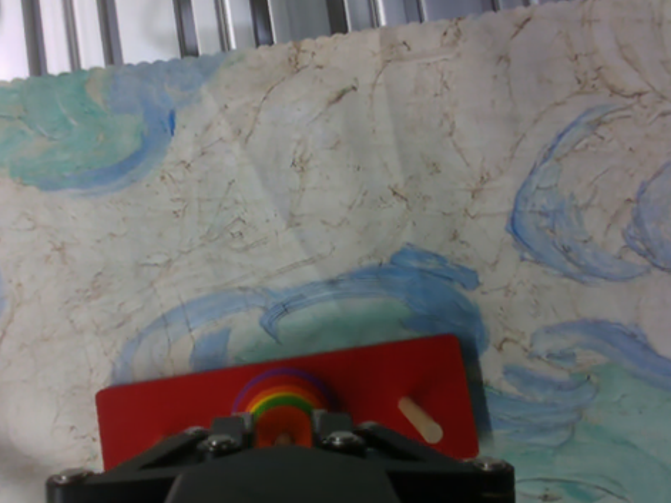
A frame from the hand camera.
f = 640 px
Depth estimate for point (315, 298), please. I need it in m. In this image, the depth of point (315, 298) is roughly 0.323 m.
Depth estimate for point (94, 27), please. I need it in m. In this image, the depth of point (94, 27) is roughly 0.328 m.
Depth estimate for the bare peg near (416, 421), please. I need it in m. In this image, the depth of the bare peg near (416, 421) is roughly 0.275 m.
